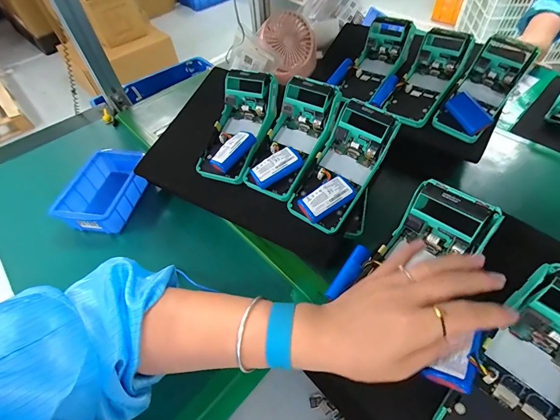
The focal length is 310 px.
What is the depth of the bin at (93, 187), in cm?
50.5
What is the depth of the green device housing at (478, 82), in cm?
48.3
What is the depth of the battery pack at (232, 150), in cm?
42.7
